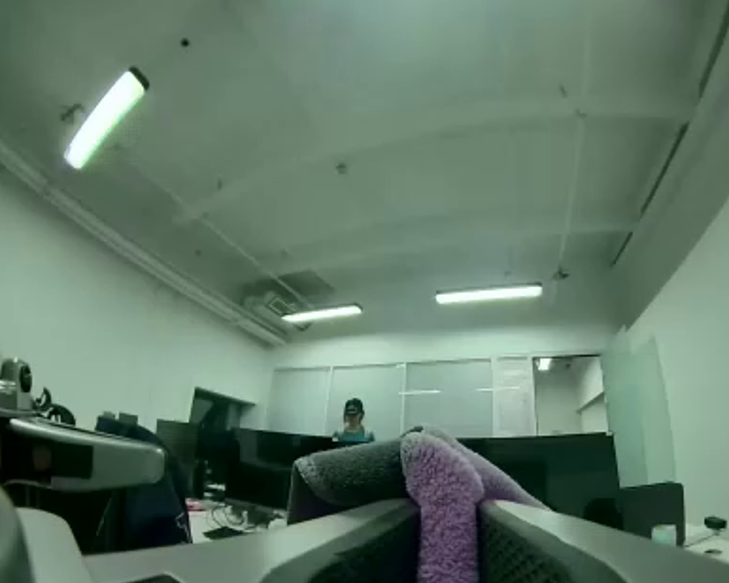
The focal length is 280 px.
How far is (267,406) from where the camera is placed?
16.226 feet

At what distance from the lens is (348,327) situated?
16.368ft

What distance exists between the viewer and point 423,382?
3902 mm

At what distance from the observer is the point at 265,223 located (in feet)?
12.961

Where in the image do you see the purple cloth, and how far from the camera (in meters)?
(439, 580), 0.066 meters

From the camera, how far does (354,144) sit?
2.688 metres

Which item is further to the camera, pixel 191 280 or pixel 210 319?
pixel 210 319

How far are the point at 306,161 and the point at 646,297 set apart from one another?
3.990m

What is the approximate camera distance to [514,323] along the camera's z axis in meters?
3.718

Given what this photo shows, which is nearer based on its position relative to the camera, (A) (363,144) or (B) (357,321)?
(A) (363,144)

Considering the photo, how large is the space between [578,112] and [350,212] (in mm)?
2621

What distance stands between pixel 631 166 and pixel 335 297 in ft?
15.551

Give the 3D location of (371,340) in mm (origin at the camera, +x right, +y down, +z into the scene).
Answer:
(91, 782, 4653)

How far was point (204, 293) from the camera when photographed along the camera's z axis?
4.369m

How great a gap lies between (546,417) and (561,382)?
1.952 feet

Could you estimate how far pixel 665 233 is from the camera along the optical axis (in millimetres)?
1977

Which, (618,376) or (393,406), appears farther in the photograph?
(393,406)

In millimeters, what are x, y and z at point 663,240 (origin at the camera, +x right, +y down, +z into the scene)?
(3012, -751, 2011)
